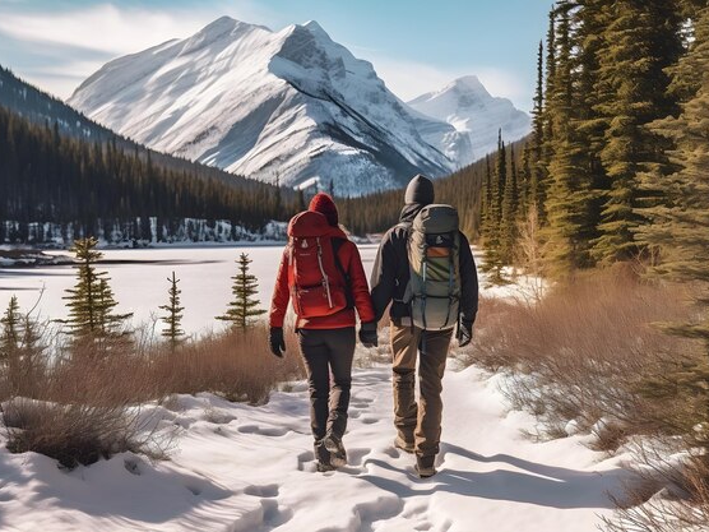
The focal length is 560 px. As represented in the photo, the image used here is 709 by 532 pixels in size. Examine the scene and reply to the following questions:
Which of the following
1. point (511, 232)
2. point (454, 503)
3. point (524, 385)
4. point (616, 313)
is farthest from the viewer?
point (511, 232)

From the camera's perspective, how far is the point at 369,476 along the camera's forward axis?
4.78 meters

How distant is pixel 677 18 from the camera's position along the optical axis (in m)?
14.5

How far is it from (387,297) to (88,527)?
2.83m

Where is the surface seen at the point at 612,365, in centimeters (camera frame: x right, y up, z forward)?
(278, -107, 600)

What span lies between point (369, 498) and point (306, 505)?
1.57 feet

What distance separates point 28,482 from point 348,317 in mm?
2614

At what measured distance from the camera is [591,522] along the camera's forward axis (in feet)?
12.0

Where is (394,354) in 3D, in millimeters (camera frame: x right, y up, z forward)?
(375, -820, 5239)

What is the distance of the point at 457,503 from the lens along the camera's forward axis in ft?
13.8

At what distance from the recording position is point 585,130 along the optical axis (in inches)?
687

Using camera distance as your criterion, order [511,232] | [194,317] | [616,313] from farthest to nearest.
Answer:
[511,232] → [194,317] → [616,313]

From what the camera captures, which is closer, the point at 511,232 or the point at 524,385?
the point at 524,385

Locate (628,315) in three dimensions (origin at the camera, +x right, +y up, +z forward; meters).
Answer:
(3.88, -0.71, 7.91)

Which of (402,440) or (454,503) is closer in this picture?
(454,503)

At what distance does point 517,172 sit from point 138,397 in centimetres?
4086

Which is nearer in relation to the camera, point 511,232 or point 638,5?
point 638,5

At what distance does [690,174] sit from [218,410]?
5.27 metres

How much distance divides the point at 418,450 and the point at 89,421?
266 centimetres

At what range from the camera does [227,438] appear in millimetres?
5769

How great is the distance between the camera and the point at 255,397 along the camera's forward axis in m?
7.47

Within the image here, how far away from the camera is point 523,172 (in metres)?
39.0

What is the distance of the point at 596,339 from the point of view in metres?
7.02
